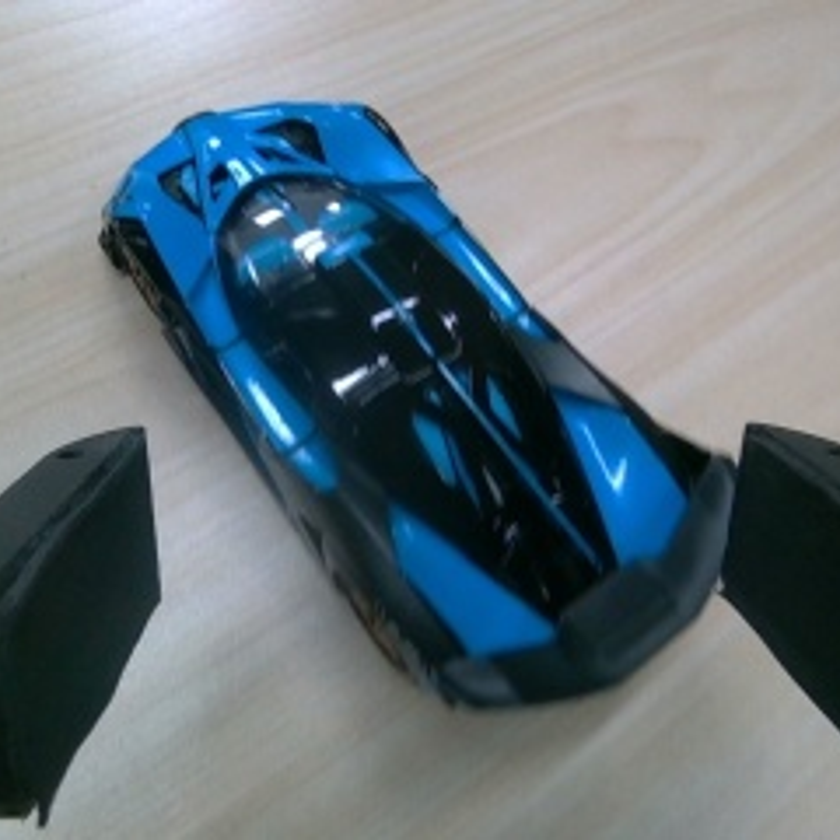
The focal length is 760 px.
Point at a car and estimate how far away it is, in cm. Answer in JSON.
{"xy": [509, 516], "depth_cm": 13.4}
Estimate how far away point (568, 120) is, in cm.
21.4
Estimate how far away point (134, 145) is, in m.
0.196
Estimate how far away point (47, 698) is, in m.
0.070
